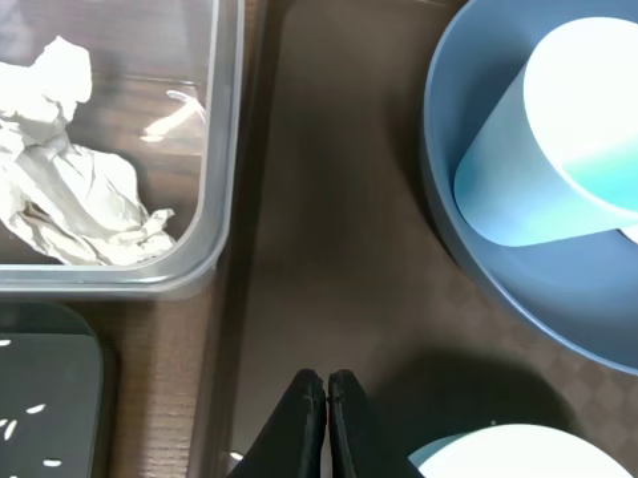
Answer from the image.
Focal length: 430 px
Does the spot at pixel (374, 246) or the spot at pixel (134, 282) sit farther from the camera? spot at pixel (374, 246)
